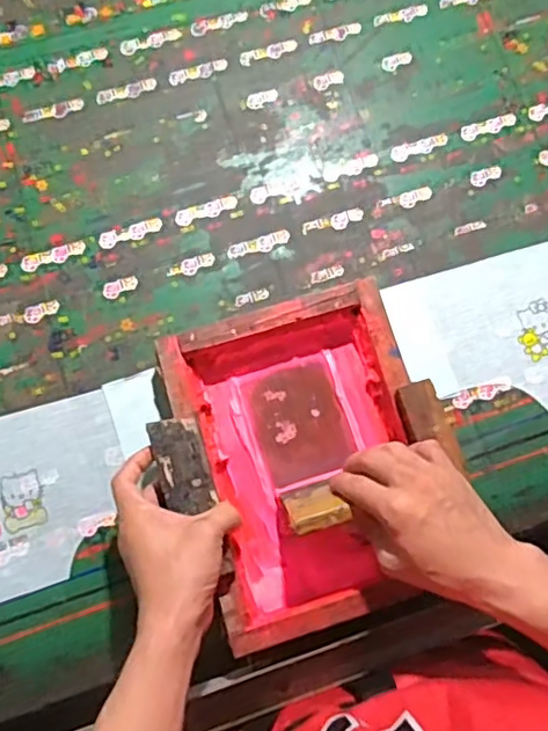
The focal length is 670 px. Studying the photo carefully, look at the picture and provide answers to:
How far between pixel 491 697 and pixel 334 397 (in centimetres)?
28.0

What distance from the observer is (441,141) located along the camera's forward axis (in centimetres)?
67.6

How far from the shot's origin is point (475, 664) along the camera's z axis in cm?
58.1

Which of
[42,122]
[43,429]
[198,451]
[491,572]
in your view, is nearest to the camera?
[491,572]

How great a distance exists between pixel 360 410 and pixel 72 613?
0.303 metres

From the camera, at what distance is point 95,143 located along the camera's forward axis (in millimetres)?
677

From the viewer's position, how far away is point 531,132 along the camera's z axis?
0.680 metres

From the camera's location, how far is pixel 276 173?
0.668 m

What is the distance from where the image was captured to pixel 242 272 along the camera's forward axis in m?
0.649

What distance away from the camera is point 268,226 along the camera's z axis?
65.7 cm

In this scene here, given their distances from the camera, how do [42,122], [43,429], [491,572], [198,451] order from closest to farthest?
[491,572], [198,451], [43,429], [42,122]

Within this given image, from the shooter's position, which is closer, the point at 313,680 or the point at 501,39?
the point at 313,680

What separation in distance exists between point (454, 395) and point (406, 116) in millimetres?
293

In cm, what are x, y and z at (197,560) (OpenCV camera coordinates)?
(-5.5, 14.1, 49.7)

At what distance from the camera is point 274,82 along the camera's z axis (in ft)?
2.268

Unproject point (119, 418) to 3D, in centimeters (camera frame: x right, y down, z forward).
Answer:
(-13.9, 4.8, 61.5)

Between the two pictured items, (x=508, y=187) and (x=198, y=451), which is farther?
(x=508, y=187)

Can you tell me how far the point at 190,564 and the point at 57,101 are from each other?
19.20 inches

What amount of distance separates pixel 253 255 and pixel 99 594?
0.335m

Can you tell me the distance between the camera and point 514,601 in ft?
1.486

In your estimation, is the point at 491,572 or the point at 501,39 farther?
the point at 501,39

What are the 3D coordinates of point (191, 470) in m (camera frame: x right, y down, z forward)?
(-0.066, 0.085, 0.551)

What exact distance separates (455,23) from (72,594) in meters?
0.681
